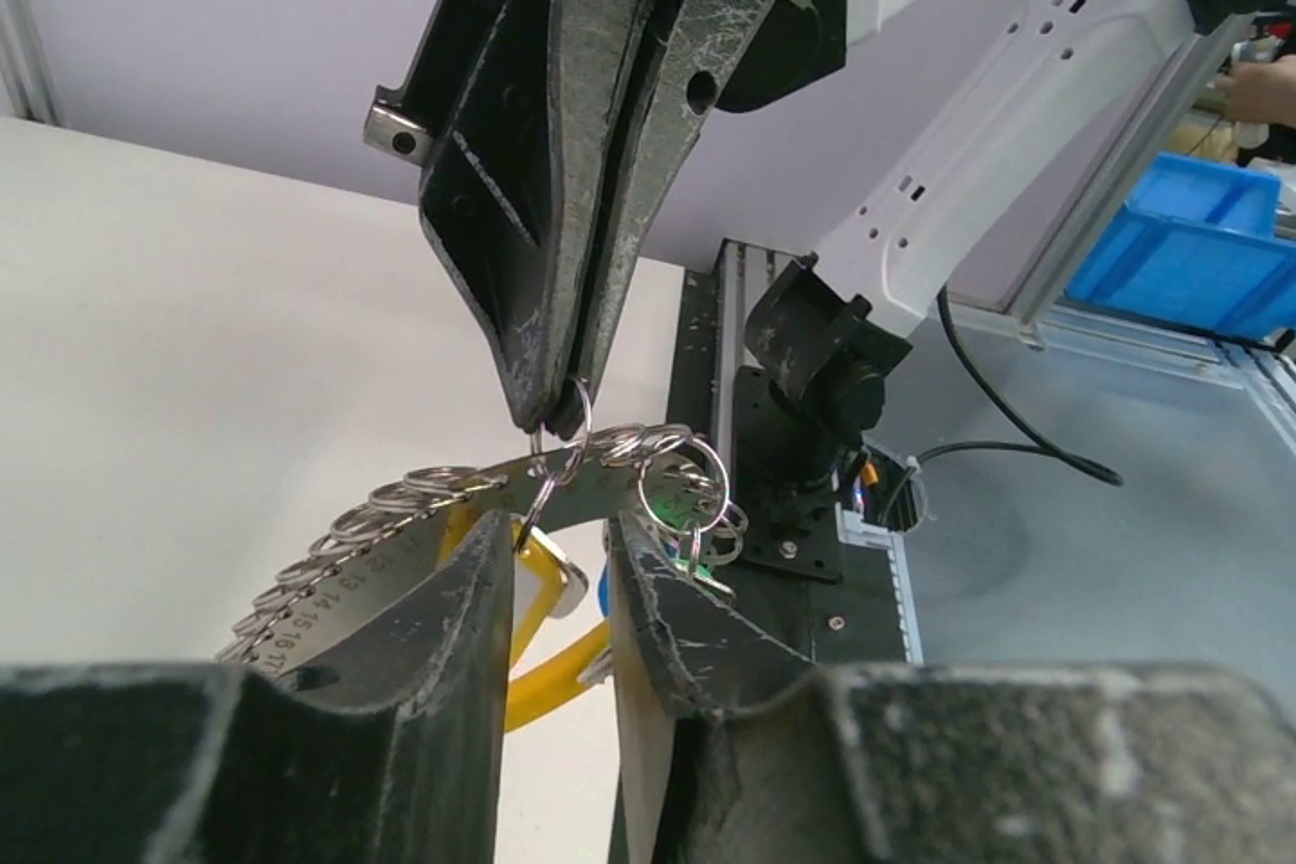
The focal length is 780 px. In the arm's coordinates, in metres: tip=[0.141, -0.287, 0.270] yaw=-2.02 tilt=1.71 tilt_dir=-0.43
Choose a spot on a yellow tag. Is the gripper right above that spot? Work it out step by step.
Yellow tag: at (540, 573)
Where the gripper would land: (547, 586)
Gap right in the picture ≈ -0.001 m
Gap up in the picture ≈ 0.002 m
Picture right, in the arm's axes = (cos(yaw), sin(yaw)) = (cos(-2.02), sin(-2.02)) = (-0.434, -0.901)
Picture up, in the arm's axes = (-sin(yaw), cos(yaw)) = (0.901, -0.434)
Move = gap right * picture right + gap up * picture up = -0.001 * (-0.434, -0.901) + 0.002 * (0.901, -0.434) = (0.002, 0.000) m
New position = tip + move = (0.141, -0.287) + (0.002, 0.000) = (0.143, -0.287) m
Distance to move = sqrt(0.002^2 + 0.000^2) = 0.002 m
Lined up (within 0.02 m)? 0.002 < 0.02, so yes
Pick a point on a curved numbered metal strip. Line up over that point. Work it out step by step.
Curved numbered metal strip: at (373, 544)
Where the gripper would land: (547, 586)
Gap right in the picture ≈ -0.037 m
Gap up in the picture ≈ 0.010 m
Picture right, in the arm's axes = (cos(yaw), sin(yaw)) = (cos(-2.02), sin(-2.02)) = (-0.434, -0.901)
Picture up, in the arm's axes = (-sin(yaw), cos(yaw)) = (0.901, -0.434)
Move = gap right * picture right + gap up * picture up = -0.037 * (-0.434, -0.901) + 0.010 * (0.901, -0.434) = (0.025, 0.029) m
New position = tip + move = (0.141, -0.287) + (0.025, 0.029) = (0.166, -0.258) m
Distance to move = sqrt(0.025^2 + 0.029^2) = 0.038 m
Lined up to begin with (within 0.02 m)? 0.038 >= 0.02, so no
